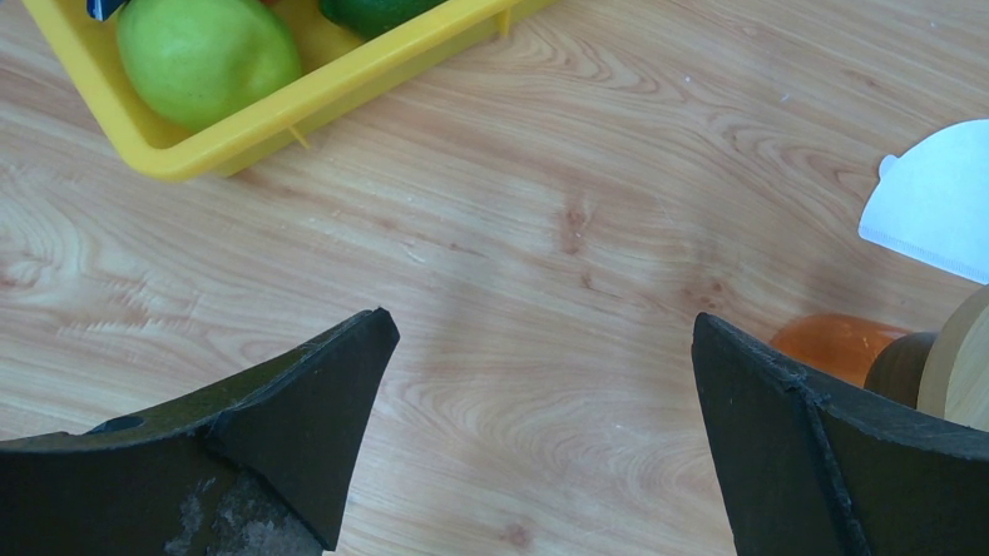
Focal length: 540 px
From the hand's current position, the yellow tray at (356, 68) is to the left.
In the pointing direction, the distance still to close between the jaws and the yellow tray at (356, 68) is 13.5 cm.
